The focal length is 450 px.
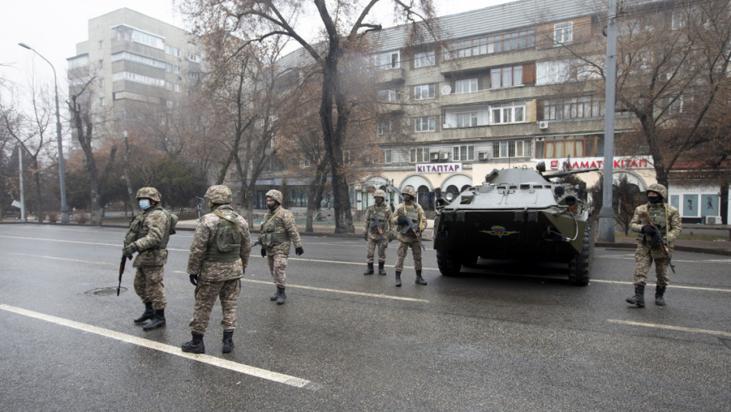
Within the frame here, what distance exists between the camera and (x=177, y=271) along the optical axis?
993 centimetres

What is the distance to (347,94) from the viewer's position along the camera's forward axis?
68.0 feet

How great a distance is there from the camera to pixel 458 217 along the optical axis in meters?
7.65

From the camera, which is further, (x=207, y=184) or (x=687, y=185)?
(x=207, y=184)

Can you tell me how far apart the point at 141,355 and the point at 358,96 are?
1857 centimetres

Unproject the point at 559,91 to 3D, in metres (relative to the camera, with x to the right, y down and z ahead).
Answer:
(9.01, -5.34, 20.88)

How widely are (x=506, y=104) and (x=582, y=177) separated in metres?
7.56

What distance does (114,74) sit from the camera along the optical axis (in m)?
63.9

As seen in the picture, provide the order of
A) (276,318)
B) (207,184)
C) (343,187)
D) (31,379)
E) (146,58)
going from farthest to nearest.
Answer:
(146,58), (207,184), (343,187), (276,318), (31,379)

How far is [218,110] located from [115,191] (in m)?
20.7

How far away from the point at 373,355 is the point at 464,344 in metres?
1.02

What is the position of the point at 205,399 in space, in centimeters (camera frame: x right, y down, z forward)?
(-128, 155, 360)

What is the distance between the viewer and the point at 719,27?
49.5 ft

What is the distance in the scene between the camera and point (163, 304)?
554 cm

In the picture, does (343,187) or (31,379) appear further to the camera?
(343,187)

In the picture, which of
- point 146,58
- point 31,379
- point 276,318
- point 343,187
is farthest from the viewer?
point 146,58

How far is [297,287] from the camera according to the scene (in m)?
7.92

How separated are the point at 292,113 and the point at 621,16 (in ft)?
44.9

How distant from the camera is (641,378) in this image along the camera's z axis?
3910 millimetres

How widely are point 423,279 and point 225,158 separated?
94.2ft

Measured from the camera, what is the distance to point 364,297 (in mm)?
7031

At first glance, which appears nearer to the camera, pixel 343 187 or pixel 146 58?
pixel 343 187

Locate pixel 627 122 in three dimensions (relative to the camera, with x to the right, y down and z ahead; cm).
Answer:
(1655, -526, 2834)
